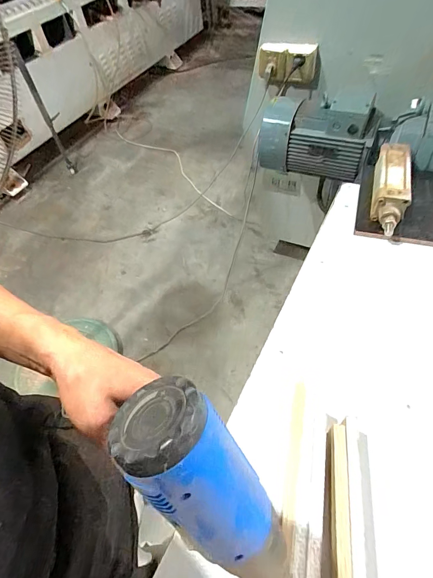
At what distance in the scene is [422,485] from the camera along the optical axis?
17.94 inches

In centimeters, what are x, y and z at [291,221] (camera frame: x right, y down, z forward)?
(36.9, -33.1, 162.7)

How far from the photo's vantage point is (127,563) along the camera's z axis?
0.351m

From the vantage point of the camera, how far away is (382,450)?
47.7cm

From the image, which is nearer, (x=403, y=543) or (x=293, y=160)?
(x=403, y=543)

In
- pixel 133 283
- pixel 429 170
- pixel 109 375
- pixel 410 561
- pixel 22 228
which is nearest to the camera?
pixel 109 375

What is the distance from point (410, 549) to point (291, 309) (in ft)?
1.208

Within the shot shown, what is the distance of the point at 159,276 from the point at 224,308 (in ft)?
1.802

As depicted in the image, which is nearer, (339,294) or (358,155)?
(339,294)

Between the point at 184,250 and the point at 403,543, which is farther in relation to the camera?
the point at 184,250

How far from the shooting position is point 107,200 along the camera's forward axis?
243.1 centimetres

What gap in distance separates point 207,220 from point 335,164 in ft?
4.033

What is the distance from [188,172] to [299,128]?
175.3 centimetres

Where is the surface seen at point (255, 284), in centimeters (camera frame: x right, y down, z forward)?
(20.4, -2.2, 175.4)

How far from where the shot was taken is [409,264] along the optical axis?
2.223 ft

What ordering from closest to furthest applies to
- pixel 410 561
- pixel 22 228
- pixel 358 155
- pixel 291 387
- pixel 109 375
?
pixel 109 375, pixel 410 561, pixel 291 387, pixel 358 155, pixel 22 228

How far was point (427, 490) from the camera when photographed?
1.483 feet

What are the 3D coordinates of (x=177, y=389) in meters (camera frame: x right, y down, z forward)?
(-0.028, 0.072, 0.241)

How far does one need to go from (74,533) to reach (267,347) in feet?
1.227

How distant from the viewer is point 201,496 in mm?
219

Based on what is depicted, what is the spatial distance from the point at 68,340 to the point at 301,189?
1.305m

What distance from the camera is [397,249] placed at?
2.297 ft

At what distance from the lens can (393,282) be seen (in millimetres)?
661
